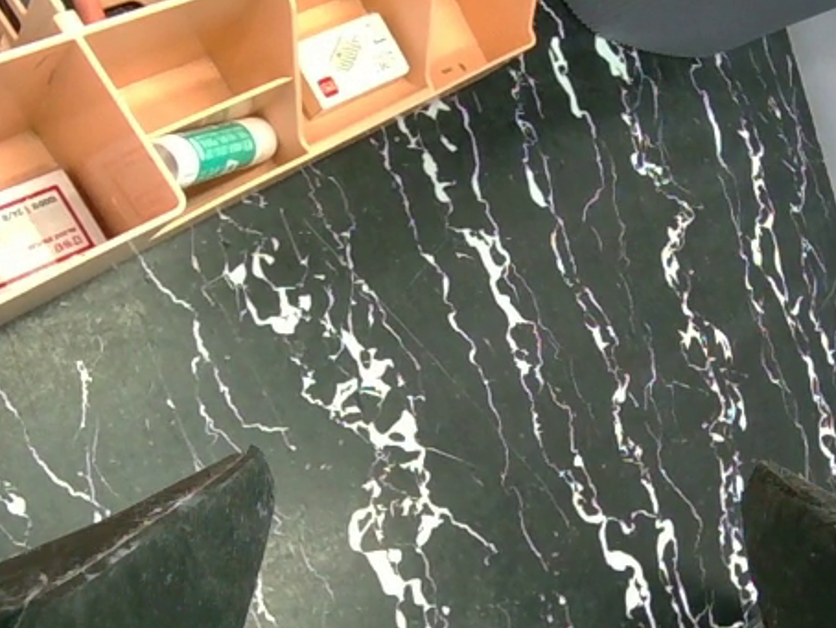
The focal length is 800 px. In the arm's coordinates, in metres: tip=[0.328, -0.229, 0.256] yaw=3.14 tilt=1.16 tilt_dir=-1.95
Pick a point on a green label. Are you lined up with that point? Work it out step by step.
Green label: at (225, 142)
Spot straight below the gripper: (140, 479)
Gap right in the picture ≈ 0.008 m
Gap up in the picture ≈ 0.130 m
Picture right, in the arm's axes = (cos(yaw), sin(yaw)) = (cos(3.14), sin(3.14)) = (-1.000, 0.002)
Picture up, in the arm's axes = (-sin(yaw), cos(yaw)) = (-0.002, -1.000)
Move = gap right × picture right + gap up × picture up = 0.008 × (-1.000, 0.002) + 0.130 × (-0.002, -1.000) = (-0.008, -0.130) m
Target = tip + move = (0.328, -0.229) + (-0.008, -0.130) = (0.320, -0.359) m
Distance to move = √((-0.008)² + (-0.130)²) = 0.130 m
Lined up (within 0.02 m)? 0.130 ≥ 0.02, so no
